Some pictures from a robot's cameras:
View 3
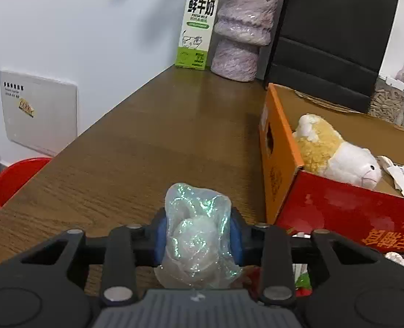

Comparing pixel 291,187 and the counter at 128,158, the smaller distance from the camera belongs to pixel 291,187.
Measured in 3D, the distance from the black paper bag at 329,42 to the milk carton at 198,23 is 30.3 cm.
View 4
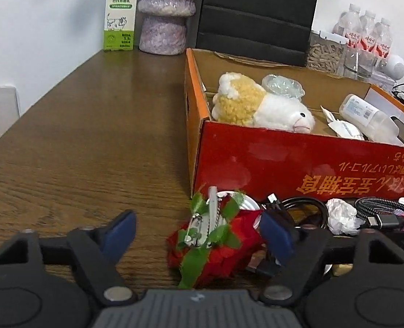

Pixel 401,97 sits 63.4 cm from the camera.
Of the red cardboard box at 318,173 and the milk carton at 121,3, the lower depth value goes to the red cardboard box.
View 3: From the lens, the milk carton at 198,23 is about 56.5 cm away.
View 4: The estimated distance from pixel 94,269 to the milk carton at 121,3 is 61.4 cm.
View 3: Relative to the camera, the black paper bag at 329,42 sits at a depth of 51.5 cm.
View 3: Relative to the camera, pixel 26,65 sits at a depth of 81.8 cm.
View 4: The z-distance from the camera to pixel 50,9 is 59.1 cm.
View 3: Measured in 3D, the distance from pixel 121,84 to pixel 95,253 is 78.0 cm.
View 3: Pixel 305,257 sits 9.7 cm from the camera.
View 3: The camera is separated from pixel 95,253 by 9.3 cm.
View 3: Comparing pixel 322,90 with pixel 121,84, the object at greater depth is pixel 121,84.
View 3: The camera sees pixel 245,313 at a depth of 5.5 cm.
